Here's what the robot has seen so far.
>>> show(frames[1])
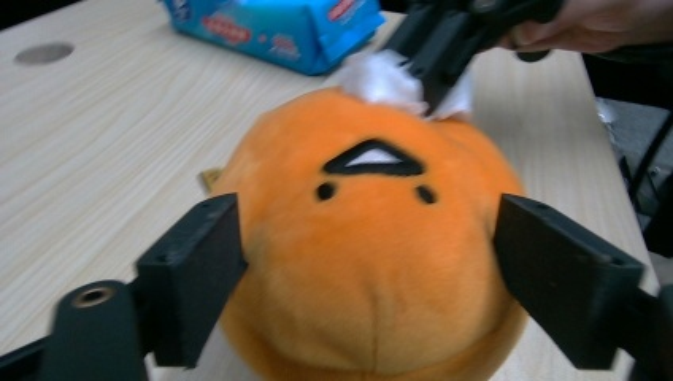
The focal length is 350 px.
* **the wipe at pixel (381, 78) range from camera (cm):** 13
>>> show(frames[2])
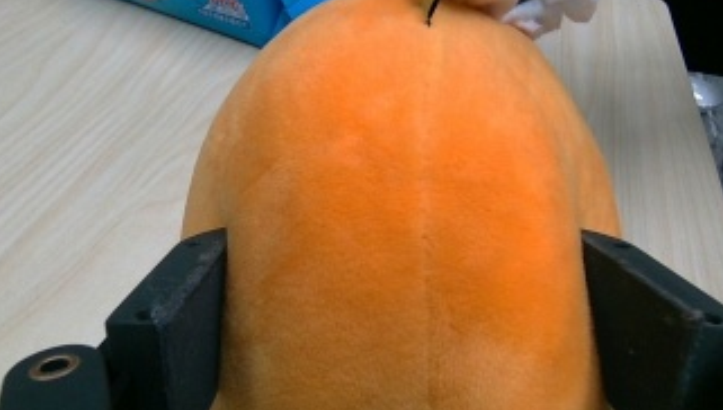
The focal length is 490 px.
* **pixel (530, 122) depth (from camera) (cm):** 8
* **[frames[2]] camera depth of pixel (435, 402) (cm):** 6
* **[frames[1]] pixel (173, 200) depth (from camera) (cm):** 21
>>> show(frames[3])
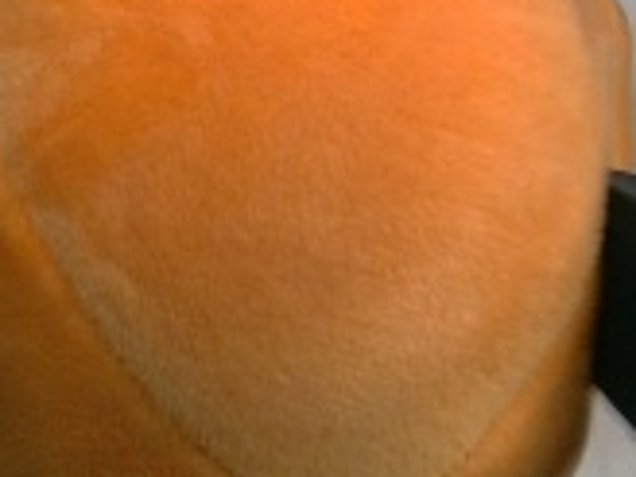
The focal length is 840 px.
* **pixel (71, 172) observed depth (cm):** 7
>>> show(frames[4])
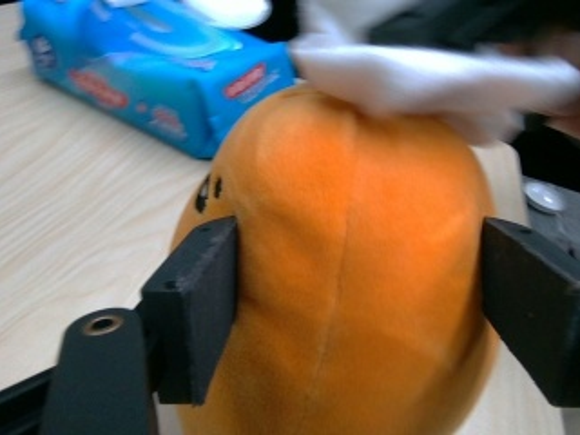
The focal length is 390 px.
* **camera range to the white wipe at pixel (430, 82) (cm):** 9
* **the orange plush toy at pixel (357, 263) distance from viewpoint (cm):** 8
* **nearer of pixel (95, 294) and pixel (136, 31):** pixel (95, 294)
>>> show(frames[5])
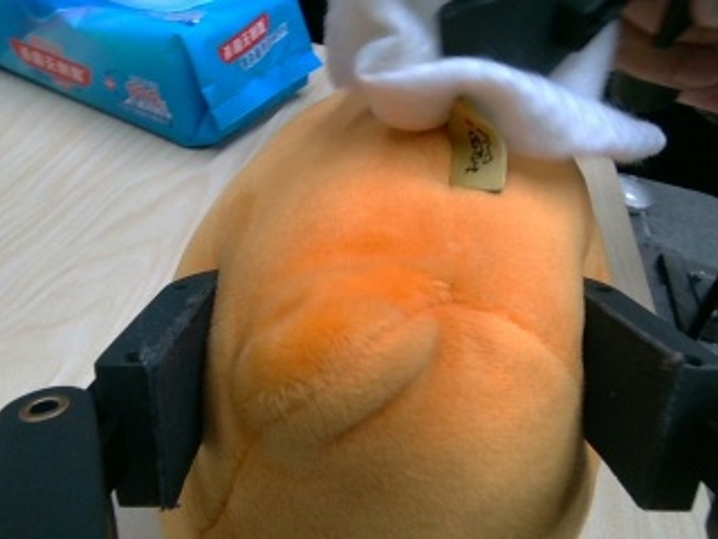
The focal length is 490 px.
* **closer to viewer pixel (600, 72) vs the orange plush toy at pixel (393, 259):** orange plush toy at pixel (393, 259)
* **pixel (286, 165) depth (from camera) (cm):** 9
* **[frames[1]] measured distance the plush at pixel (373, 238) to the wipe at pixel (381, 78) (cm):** 6
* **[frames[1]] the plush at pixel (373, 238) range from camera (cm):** 9
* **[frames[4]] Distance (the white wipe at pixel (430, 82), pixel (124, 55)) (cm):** 26
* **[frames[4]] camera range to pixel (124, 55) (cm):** 29
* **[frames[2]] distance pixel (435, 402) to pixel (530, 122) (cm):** 5
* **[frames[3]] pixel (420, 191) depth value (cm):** 8
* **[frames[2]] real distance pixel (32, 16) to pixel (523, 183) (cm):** 36
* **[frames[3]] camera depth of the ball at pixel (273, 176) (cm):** 8
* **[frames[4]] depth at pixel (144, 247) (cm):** 23
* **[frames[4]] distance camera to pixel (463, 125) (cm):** 9
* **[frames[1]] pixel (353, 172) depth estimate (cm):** 9
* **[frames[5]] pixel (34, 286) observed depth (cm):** 19
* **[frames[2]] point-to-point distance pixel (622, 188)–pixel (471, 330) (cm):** 20
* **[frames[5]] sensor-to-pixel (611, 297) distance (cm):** 9
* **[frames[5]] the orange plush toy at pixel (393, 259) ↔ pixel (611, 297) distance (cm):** 4
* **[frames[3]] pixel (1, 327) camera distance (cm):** 8
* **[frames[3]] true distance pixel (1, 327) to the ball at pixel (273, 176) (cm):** 3
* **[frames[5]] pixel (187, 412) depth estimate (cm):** 8
